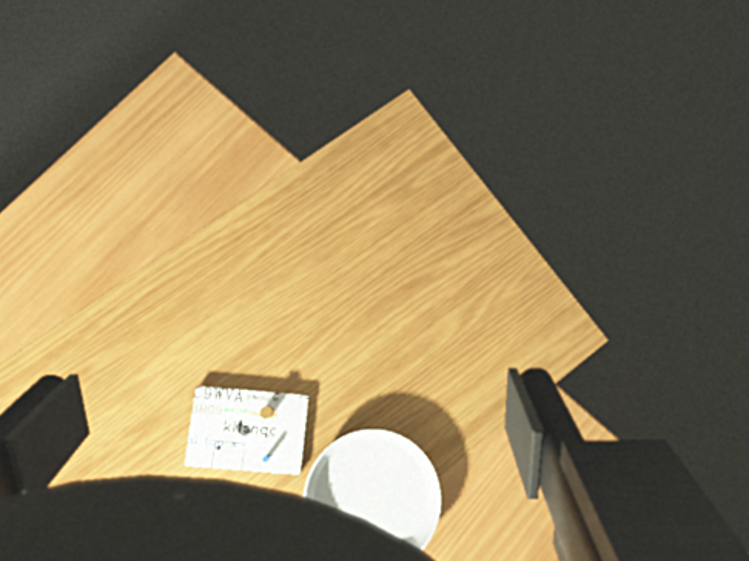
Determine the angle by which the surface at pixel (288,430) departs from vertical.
90 degrees
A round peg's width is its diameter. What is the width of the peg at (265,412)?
0.4 inches
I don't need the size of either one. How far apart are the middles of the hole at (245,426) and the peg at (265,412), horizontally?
0.8 inches
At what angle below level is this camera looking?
80 degrees
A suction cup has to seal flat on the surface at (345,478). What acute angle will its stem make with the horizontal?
90 degrees
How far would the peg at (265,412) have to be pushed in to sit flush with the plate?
0.5 inches
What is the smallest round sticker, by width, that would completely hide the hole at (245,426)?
0.5 inches
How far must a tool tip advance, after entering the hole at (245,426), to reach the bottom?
0.2 inches
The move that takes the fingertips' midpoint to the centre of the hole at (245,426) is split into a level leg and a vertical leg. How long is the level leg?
2.7 inches
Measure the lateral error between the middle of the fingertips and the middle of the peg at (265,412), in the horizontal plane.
2.0 inches
